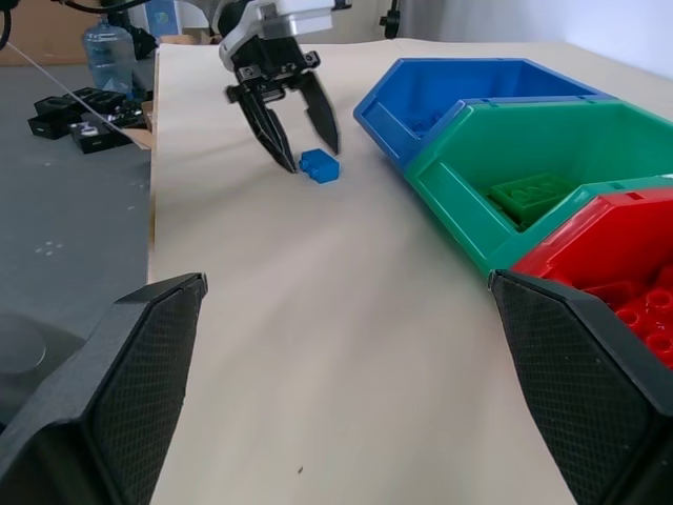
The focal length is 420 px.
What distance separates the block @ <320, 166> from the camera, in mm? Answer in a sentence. That's 339 mm.
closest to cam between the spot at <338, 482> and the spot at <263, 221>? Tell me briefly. The spot at <338, 482>.
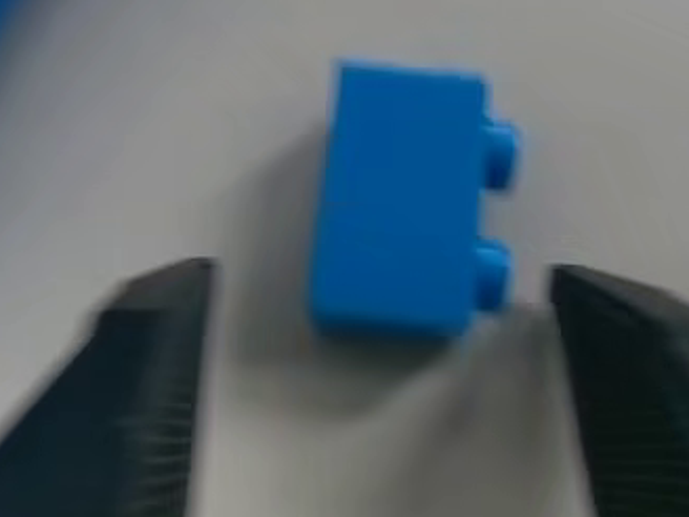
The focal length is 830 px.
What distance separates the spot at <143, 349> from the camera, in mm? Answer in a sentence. That's 78 mm.
